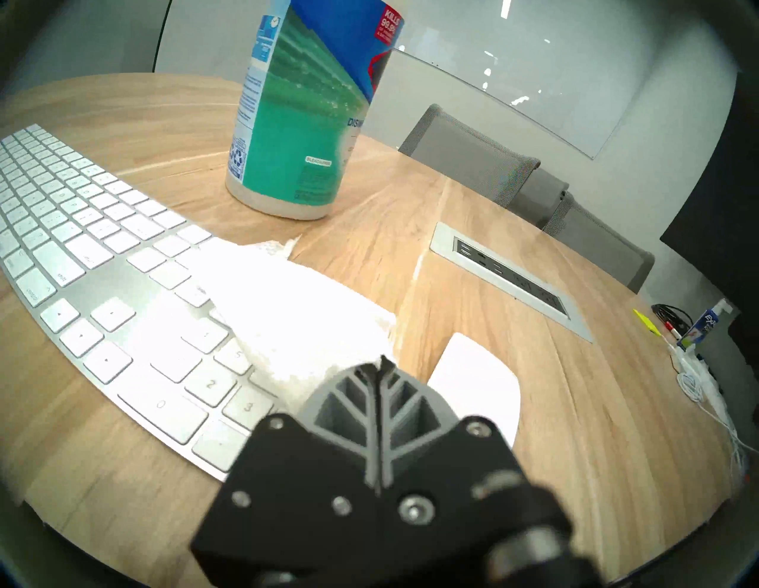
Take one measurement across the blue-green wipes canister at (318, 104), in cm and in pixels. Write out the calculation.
Actual size: about 9.9 cm
Endpoints: (245, 76), (363, 122)
Apparent size = sqrt((363 - 245)^2 + (122 - 76)^2) = 127 px
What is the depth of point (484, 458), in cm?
6.1
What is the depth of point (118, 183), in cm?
18.1
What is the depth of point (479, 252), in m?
0.42
